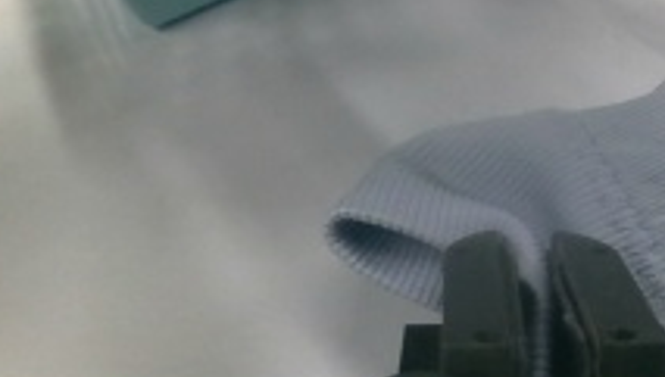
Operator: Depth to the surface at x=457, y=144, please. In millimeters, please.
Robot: 145
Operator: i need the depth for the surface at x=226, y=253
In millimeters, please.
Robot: 169
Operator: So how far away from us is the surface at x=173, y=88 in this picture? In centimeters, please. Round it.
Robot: 22
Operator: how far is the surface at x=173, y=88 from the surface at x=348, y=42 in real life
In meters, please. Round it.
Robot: 0.05
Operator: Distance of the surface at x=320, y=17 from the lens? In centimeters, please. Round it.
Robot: 22
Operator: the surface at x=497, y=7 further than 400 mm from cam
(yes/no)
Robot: No
